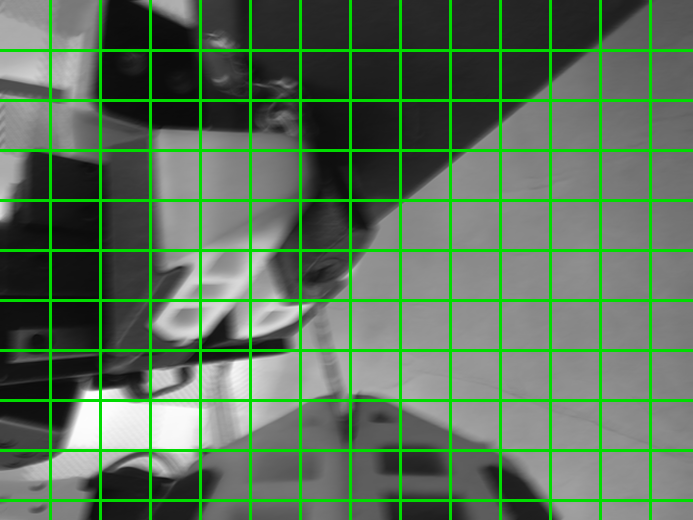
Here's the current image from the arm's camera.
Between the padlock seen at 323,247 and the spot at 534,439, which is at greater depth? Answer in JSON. {"estimate": "spot at 534,439"}
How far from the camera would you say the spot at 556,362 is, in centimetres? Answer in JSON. {"estimate_cm": 14.4}
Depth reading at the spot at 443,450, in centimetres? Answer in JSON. {"estimate_cm": 6.8}
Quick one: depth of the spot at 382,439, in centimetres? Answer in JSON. {"estimate_cm": 7.1}
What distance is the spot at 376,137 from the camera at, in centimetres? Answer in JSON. {"estimate_cm": 9.5}
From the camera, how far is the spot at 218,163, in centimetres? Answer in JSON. {"estimate_cm": 9.2}
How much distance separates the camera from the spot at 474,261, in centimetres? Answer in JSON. {"estimate_cm": 19.3}
